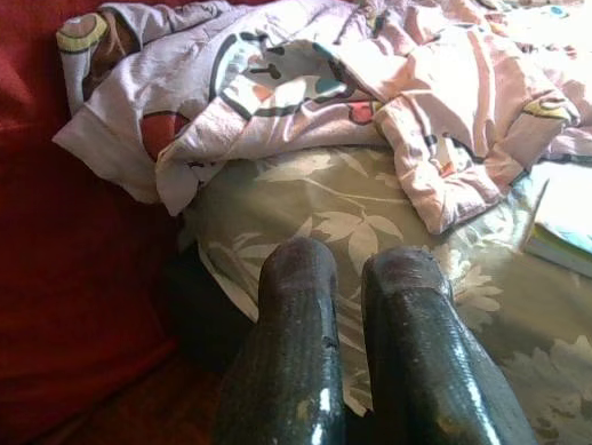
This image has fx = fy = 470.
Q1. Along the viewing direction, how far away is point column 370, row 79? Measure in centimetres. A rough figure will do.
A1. 54 centimetres

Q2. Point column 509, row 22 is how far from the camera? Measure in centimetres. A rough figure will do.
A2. 90 centimetres

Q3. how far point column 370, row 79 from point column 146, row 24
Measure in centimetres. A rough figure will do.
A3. 27 centimetres

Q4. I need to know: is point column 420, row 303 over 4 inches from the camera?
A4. no

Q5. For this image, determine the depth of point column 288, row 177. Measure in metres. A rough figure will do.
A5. 0.50 metres

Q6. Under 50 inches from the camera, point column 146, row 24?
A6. yes

